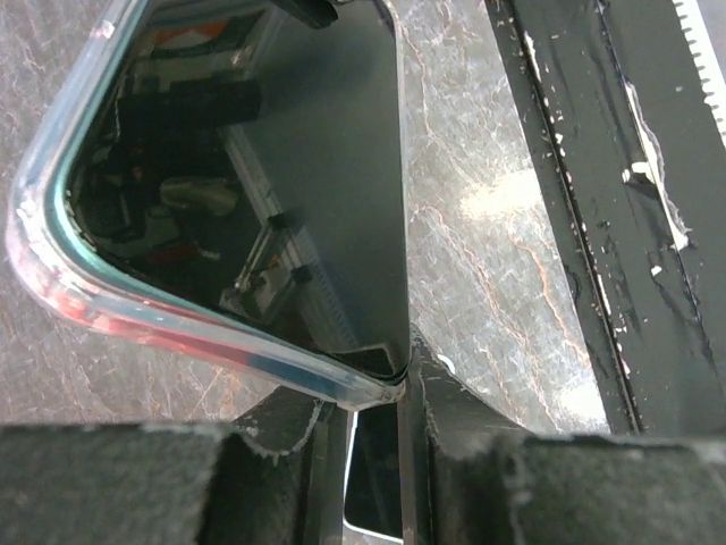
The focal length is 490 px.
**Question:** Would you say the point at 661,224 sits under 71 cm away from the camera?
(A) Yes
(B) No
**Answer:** (A)

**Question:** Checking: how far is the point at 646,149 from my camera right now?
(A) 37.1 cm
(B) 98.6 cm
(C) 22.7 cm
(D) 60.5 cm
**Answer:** (A)

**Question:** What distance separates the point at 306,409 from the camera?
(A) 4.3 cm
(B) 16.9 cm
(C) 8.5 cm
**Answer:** (C)

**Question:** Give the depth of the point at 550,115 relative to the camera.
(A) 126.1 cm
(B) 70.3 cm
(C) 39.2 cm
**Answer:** (C)

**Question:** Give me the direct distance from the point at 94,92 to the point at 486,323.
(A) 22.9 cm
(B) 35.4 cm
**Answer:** (B)

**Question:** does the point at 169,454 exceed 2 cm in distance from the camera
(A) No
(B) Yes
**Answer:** (B)

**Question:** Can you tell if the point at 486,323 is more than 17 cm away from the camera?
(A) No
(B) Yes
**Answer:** (B)

